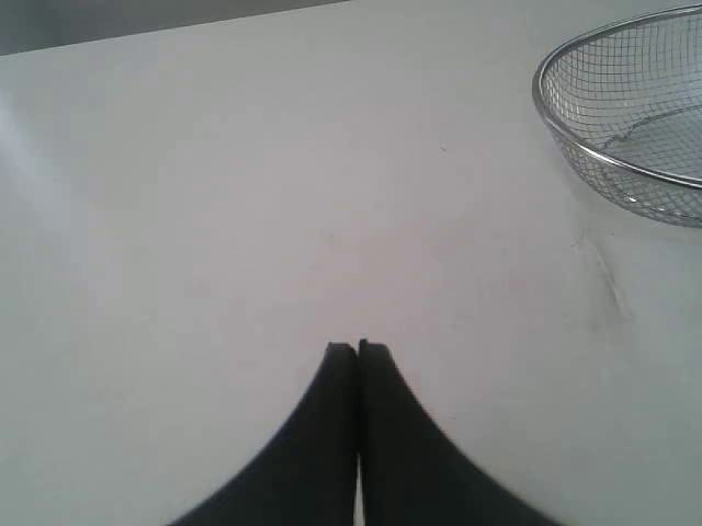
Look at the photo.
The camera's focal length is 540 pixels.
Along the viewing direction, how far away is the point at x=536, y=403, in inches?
It's about 9.8 inches away.
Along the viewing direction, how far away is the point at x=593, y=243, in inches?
It's about 12.7 inches away.
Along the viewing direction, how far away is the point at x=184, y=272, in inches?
It's about 13.3 inches away.
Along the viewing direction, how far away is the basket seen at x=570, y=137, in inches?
It's about 12.0 inches away.
